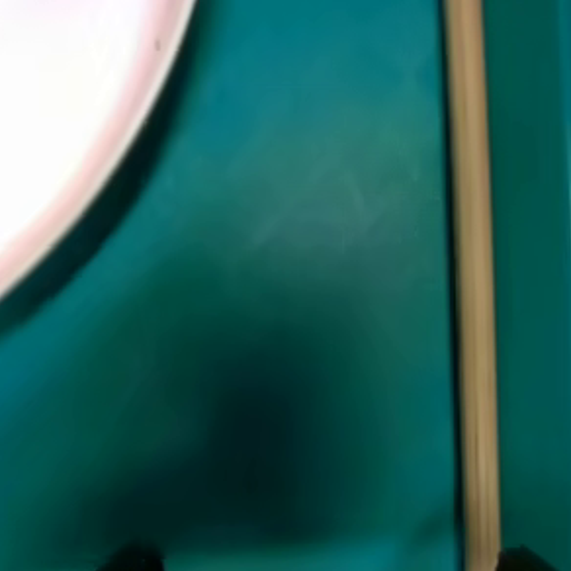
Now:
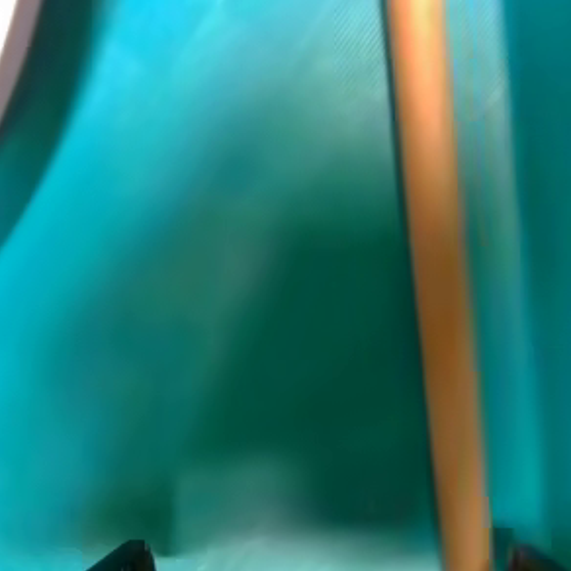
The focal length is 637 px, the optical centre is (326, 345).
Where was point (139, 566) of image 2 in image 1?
on the gripper
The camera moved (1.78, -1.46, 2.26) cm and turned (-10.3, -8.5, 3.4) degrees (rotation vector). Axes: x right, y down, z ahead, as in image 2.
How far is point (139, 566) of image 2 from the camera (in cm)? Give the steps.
In image 1: it moves with the camera, so can't triangulate
Depth ≈ 8.8 cm
